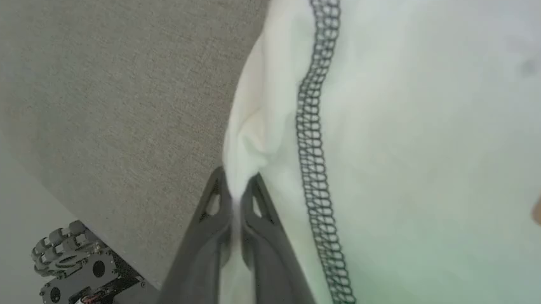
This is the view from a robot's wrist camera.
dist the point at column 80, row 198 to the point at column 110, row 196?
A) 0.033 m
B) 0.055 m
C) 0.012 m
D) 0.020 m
A
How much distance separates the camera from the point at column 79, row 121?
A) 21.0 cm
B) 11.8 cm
A
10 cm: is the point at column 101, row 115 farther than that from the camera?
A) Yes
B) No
A
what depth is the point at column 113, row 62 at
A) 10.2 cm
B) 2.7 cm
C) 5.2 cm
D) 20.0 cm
D
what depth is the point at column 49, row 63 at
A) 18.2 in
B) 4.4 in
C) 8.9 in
C
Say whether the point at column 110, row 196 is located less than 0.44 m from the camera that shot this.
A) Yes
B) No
A
